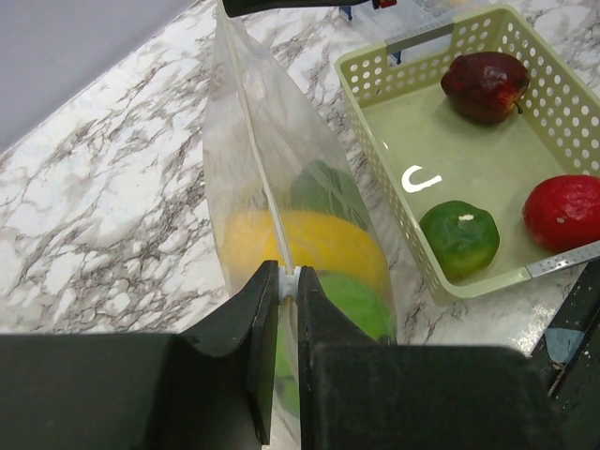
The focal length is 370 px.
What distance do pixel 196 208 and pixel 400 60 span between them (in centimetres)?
30.5

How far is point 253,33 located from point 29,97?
35.8cm

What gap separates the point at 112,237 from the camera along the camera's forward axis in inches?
17.99

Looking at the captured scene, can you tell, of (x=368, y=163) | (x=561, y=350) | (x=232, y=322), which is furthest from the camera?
(x=368, y=163)

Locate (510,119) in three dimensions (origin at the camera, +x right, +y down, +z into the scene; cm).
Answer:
(24.9, -13.2, 43.6)

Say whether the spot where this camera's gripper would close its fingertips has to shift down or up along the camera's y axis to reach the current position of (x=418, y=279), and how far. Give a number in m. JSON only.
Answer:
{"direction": "down", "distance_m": 0.033}

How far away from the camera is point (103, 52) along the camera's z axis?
595 millimetres

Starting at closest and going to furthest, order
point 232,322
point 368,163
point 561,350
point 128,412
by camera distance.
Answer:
point 128,412 < point 232,322 < point 561,350 < point 368,163

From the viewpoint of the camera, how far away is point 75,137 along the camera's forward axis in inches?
21.55

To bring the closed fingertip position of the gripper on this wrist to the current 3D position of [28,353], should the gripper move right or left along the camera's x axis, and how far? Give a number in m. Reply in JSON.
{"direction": "left", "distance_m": 0.018}

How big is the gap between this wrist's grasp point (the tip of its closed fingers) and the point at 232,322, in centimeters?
6.4

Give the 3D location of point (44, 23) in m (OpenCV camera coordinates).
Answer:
(-0.367, -0.292, 0.517)

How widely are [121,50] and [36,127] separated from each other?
0.610ft

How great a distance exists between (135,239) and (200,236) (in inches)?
3.34

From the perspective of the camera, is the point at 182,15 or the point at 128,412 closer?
the point at 128,412

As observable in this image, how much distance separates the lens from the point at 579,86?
349mm

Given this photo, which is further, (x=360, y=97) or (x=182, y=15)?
(x=182, y=15)

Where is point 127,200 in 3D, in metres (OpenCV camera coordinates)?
(-0.230, -0.038, 0.479)

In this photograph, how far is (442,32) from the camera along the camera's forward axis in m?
0.413

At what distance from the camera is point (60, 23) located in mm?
530

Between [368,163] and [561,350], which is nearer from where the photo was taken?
[561,350]

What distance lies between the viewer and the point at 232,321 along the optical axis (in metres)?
0.087

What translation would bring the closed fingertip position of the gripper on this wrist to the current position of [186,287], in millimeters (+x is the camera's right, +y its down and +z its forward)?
(-124, 46, 263)

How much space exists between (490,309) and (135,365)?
0.382m

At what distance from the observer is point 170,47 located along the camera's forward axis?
1.983ft

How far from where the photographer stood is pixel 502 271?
36.0 centimetres

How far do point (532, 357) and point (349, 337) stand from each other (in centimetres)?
33.9
